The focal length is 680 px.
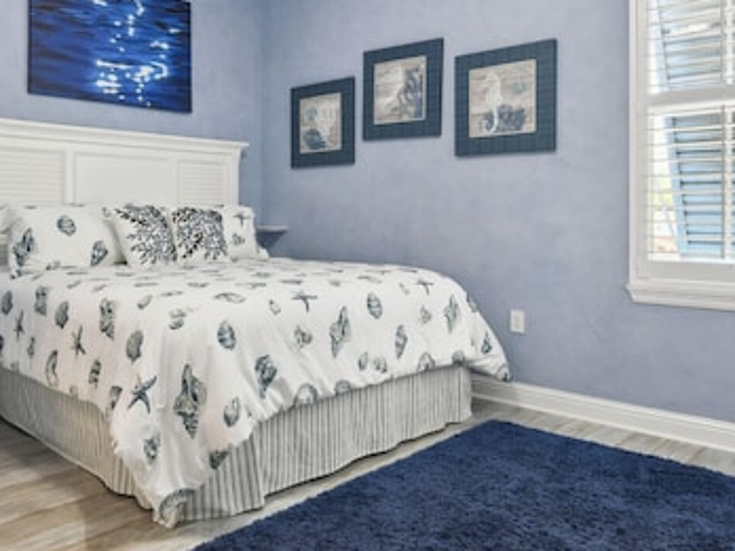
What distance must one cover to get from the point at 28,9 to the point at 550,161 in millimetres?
2953

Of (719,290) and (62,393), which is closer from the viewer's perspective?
(62,393)

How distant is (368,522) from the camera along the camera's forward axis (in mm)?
2315

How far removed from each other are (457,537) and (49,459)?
1636mm

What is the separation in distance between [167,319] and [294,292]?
0.57 meters

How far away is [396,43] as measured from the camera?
4.12 meters

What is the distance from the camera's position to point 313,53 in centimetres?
456

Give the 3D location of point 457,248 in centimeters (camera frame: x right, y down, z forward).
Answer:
(48, -16, 395)

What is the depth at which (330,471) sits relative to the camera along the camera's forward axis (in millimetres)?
2729

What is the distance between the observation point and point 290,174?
15.6 feet

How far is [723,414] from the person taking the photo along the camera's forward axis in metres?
3.25

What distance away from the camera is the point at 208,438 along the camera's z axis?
2169mm

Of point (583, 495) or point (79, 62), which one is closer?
point (583, 495)

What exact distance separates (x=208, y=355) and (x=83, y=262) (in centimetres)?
144

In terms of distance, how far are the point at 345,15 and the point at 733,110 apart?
7.60 feet

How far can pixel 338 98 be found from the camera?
4.43 metres

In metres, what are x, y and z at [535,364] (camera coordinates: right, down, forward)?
(0.84, 0.44, 3.74)

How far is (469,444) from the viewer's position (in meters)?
3.14

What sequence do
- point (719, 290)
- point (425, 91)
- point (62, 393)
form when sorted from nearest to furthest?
point (62, 393) < point (719, 290) < point (425, 91)

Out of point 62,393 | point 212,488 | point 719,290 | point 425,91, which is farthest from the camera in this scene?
point 425,91

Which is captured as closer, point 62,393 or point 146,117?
point 62,393

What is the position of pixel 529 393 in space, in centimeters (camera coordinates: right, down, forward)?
(81, 60, 375)

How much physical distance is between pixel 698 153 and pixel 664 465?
1333 mm
